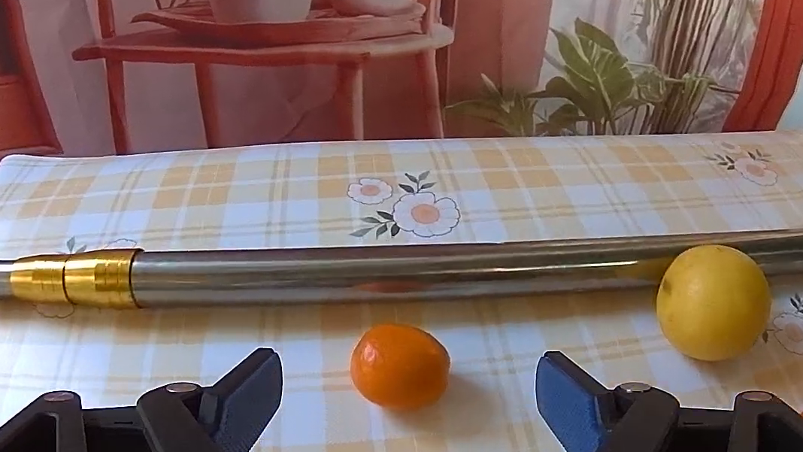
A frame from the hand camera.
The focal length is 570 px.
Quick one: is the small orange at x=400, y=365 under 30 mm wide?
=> no
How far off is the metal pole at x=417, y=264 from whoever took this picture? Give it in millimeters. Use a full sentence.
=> The estimated depth of the metal pole at x=417, y=264 from the camera is 261 mm.
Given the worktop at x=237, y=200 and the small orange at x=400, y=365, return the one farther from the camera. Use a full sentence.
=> Depth comparison of the worktop at x=237, y=200 and the small orange at x=400, y=365: the farther is the worktop.
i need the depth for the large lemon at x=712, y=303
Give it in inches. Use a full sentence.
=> The large lemon at x=712, y=303 appears at a camera distance of 8.7 in.
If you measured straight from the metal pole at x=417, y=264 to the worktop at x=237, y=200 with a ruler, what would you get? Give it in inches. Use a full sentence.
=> The 3D distance between the metal pole at x=417, y=264 and the worktop at x=237, y=200 comes to 5.3 in.
